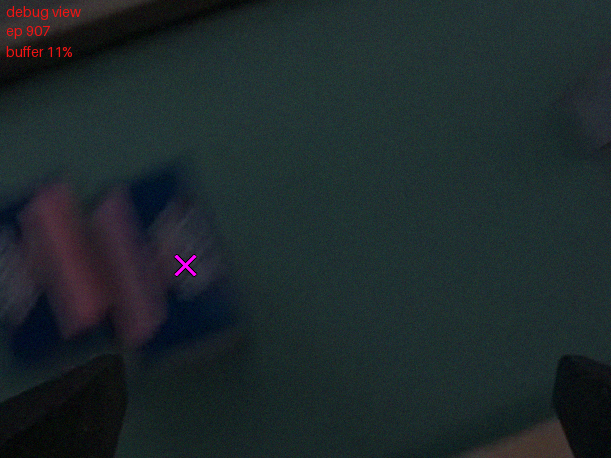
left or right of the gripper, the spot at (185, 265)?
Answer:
Left.
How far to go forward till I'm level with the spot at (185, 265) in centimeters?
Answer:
About 11.2 centimeters.
